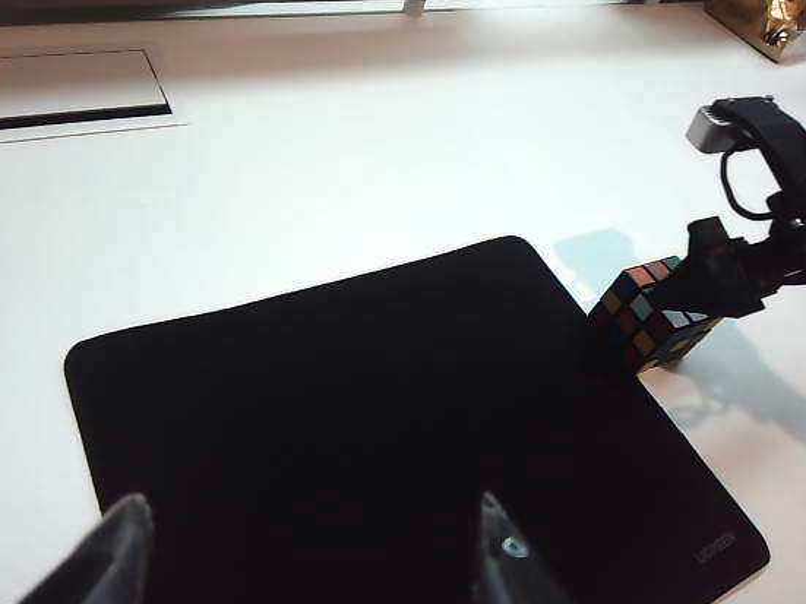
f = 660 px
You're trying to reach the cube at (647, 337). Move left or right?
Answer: right
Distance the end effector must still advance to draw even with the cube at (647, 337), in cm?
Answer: 32.6
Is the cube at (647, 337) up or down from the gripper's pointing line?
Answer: down
